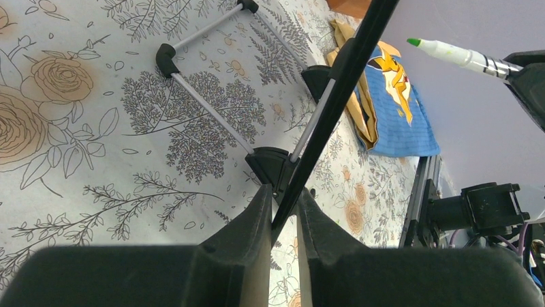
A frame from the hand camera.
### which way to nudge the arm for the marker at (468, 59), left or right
Going by the photo, right.

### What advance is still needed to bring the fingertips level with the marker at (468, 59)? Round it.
2 inches from the fingertips.

